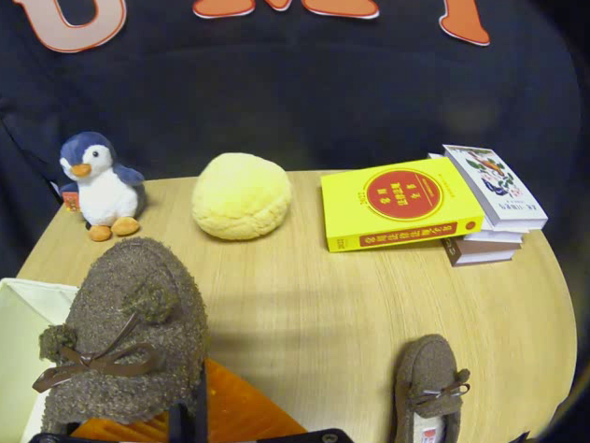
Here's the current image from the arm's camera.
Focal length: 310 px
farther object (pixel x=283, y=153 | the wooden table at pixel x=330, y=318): pixel x=283, y=153
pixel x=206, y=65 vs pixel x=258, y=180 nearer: pixel x=258, y=180
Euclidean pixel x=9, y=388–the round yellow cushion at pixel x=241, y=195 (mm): 456
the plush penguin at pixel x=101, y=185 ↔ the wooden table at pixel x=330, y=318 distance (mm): 461
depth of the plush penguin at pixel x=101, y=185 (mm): 464
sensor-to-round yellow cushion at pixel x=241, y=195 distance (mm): 455
